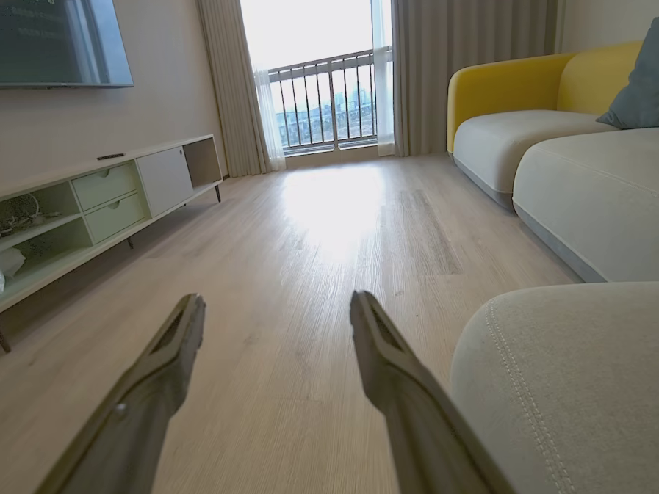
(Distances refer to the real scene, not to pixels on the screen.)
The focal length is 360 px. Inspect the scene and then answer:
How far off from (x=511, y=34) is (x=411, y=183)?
5.418ft

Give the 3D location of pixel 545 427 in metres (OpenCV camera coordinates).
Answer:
(0.170, 0.144, 0.314)

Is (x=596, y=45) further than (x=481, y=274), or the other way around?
(x=596, y=45)

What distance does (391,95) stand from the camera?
3308mm

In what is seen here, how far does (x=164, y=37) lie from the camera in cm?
254.5

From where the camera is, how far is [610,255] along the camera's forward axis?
3.072ft

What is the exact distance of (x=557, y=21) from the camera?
2.93 m

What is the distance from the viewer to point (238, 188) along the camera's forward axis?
3.01 metres

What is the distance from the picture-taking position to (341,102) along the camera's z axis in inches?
136.48

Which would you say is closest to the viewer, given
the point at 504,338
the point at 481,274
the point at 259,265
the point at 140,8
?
the point at 504,338

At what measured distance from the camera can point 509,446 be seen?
0.33 meters

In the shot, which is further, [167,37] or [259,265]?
[167,37]

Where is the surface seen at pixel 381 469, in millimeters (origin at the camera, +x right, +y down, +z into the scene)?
(89, 386, 649)

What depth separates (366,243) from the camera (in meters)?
1.61

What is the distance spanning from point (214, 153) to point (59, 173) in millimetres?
1250

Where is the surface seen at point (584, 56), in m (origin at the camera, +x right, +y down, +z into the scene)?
(1.344, -1.010, 2.091)

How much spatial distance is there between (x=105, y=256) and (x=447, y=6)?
311.0 centimetres

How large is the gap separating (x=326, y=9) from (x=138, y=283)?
2897 millimetres

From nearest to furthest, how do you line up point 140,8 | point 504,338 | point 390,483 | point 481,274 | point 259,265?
point 504,338
point 390,483
point 481,274
point 259,265
point 140,8

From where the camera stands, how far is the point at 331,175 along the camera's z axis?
9.766 feet

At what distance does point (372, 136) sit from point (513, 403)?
11.253 feet

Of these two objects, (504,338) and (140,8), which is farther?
(140,8)

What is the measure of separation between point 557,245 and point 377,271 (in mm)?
547
